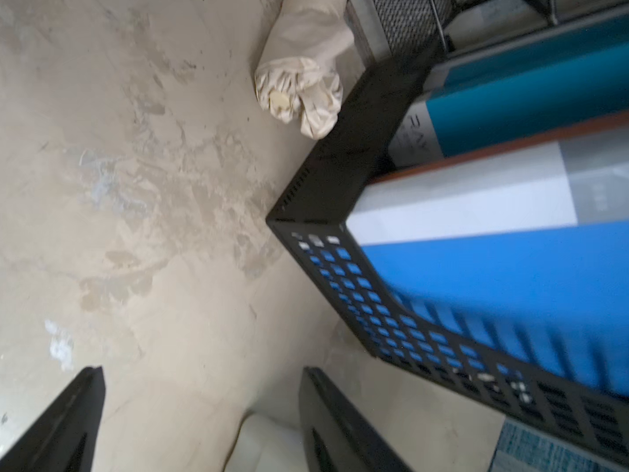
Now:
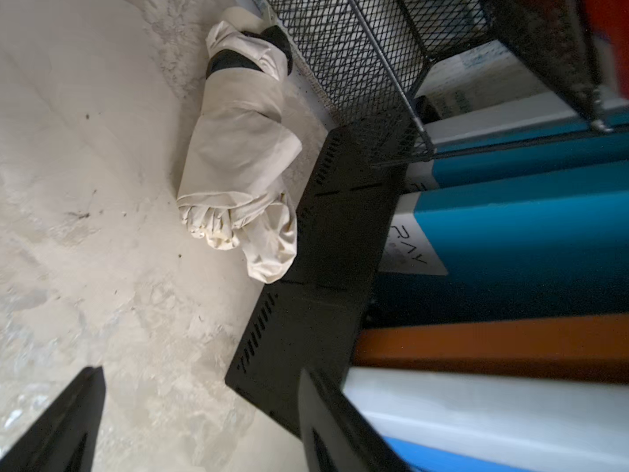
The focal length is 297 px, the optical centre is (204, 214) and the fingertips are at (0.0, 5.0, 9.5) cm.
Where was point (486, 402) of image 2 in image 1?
[454, 179]
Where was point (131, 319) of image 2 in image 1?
[212, 149]
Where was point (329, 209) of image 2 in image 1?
[359, 115]
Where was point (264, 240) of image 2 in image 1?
[319, 97]
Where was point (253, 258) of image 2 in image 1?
[310, 107]
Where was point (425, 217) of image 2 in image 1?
[435, 103]
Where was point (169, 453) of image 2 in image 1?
[223, 250]
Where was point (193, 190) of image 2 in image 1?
[272, 59]
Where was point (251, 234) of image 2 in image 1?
[310, 93]
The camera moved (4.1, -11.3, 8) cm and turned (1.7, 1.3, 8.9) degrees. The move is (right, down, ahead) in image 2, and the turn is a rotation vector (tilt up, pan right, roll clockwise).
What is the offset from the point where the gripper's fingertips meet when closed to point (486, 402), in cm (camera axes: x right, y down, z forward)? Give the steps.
In image 1: (454, 179)
Lens distortion: small
Corrected for the turn = (454, 179) rotated by (-1.7, -1.3, -8.9) degrees = (434, 152)
Disparity in y = 152 − 402 = -250 px
Pixels from centre = 152 − 214 = -62 px
Depth = (focal length × move down − pixels from centre × move ahead) / disparity = (297 × (-11.3) − (-62) × 8) / (-250) = (-3356.1 − (-496)) / (-250) = -2860.1 / (-250) = 11.4 cm
Right of the camera ≈ 10.8 cm
Down from the camera ≈ 6.8 cm
Offset = (right, down, depth) − fingertips = (10.8, 6.8, 11.4) − (0.0, 5.0, 9.5) = (10.8, 1.8, 1.9) cm
Would closing now pinch that exact spot? no
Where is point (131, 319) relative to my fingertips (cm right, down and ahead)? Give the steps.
In image 1: (212, 149)
Lens distortion: small, but non-square pixels can throw off triangulation
Estimated depth ≈ 19.5 cm
Right of the camera ≈ -4.8 cm
Down from the camera ≈ 6.4 cm
Offset = (right, down, depth) − fingertips = (-4.8, 6.4, 19.5) − (0.0, 5.0, 9.5) = (-4.8, 1.4, 10.0) cm
Would closing now pinch that exact spot? no
